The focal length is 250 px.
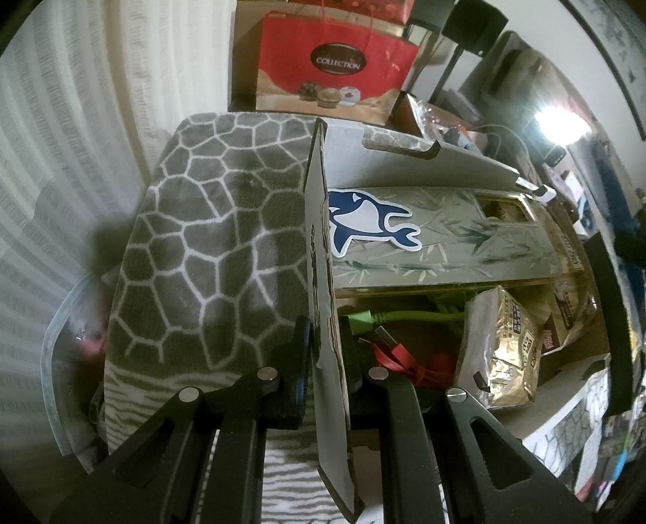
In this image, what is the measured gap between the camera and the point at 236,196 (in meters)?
0.164

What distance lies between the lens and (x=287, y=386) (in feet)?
0.244

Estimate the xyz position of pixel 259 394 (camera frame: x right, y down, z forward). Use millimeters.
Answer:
(-19, 41, 69)

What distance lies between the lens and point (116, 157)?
213 millimetres

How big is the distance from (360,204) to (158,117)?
227 mm

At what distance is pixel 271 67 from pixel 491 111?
79.6cm

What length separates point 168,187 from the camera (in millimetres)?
157

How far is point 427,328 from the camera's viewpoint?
0.474 ft

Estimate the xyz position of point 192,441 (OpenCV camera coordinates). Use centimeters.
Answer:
(-3.5, 4.9, 4.9)

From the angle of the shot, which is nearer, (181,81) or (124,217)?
(181,81)

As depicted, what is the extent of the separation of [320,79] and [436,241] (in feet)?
1.625

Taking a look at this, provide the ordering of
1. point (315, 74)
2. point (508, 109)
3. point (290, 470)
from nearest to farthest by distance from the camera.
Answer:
point (290, 470) → point (315, 74) → point (508, 109)

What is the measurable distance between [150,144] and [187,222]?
0.155 metres

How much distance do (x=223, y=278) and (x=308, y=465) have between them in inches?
4.54

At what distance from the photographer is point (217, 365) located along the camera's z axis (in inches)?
4.60

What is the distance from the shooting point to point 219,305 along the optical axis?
131 millimetres

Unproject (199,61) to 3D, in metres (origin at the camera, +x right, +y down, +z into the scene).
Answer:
(-0.169, -0.276, 0.237)

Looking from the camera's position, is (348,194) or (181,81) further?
(181,81)

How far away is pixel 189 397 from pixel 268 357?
64mm

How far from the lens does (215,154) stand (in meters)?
0.178

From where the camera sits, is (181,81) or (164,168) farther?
(181,81)

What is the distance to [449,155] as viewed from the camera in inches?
5.58

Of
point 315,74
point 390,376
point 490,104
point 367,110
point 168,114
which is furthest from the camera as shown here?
point 490,104
